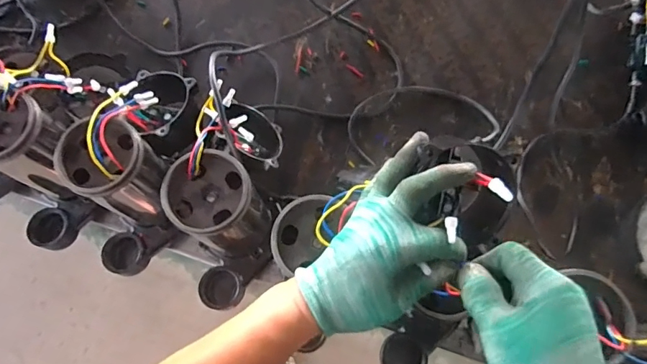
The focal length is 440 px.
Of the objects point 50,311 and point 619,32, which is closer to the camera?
point 619,32

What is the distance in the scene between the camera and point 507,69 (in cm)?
69.3

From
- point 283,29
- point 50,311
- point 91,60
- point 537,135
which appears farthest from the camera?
point 50,311

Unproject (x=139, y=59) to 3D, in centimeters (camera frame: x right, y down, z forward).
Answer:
(-29.5, -19.6, 70.5)

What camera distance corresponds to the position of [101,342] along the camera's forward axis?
1364mm

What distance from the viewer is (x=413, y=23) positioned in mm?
714

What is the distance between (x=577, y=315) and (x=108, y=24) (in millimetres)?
752

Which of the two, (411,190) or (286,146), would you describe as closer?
(411,190)

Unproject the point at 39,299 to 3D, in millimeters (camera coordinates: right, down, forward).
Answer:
(-896, 371, 1390)

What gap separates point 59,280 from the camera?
1402 mm

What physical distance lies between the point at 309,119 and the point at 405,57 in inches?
7.21

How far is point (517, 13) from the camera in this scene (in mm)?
721

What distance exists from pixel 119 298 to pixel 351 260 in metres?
1.27

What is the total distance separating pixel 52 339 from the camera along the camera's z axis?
4.413 feet

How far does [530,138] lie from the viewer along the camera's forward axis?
653 mm

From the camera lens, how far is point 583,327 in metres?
0.29

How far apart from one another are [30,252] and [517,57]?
59.57 inches

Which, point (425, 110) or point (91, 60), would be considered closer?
point (91, 60)

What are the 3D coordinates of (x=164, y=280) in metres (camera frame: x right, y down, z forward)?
(-0.507, 0.316, 1.407)

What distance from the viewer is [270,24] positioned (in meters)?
0.74

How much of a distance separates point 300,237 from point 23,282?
1355mm

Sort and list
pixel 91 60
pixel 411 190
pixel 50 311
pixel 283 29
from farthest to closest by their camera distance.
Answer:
pixel 50 311, pixel 283 29, pixel 91 60, pixel 411 190

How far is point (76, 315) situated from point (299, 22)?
3.887 feet
